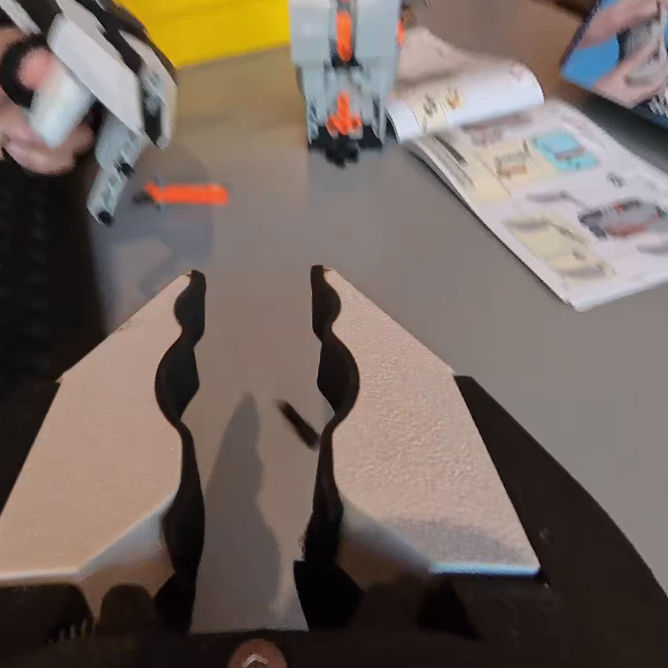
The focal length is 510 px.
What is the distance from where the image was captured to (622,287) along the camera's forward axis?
11.21 inches

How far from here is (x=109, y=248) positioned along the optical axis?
1.020ft

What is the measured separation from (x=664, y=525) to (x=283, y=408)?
15.0 centimetres

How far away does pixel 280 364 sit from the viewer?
0.828 feet

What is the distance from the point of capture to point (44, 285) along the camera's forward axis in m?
0.259

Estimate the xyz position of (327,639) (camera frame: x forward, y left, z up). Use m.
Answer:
(0.055, 0.002, -0.032)

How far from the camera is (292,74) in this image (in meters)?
0.476

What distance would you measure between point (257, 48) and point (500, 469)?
55.1 cm

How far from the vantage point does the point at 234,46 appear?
0.504 m

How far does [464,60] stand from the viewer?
18.10 inches

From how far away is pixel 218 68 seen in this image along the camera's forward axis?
49.4 cm

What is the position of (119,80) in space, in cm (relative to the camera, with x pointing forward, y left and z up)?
(20.6, 9.5, 11.0)

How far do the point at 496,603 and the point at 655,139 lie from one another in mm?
407

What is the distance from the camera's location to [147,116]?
0.705 feet

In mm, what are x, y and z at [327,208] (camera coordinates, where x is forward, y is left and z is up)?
(336, 9, 83)
